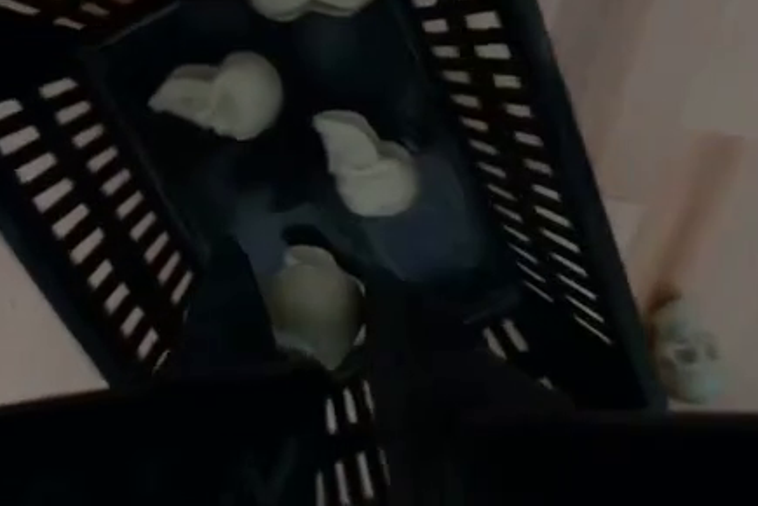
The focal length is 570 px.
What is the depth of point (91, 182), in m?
0.140
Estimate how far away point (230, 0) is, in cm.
14.9
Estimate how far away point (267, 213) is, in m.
0.168
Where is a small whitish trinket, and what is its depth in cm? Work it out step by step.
Location: (225, 96)
Edge pixels: (175, 70), (279, 109)
Apparent span = √((279 − 175)² + (109 − 70)²) = 111 px
Physical span ≈ 2.8 cm
Depth = focal length × physical span / apparent span = 570 × 2.8 / 111 = 14.4 cm
